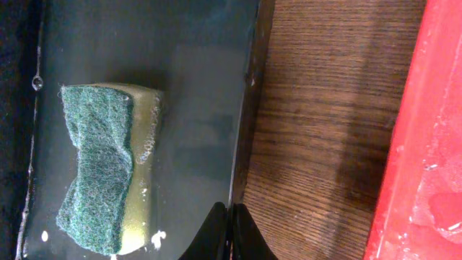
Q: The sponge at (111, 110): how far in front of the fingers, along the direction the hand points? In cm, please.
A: 4.4 cm
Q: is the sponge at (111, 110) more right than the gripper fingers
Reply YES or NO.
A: NO
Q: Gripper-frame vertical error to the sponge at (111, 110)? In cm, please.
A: up 2.9 cm
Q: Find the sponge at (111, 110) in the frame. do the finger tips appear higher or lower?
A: lower
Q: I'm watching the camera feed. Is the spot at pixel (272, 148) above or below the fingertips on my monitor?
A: above
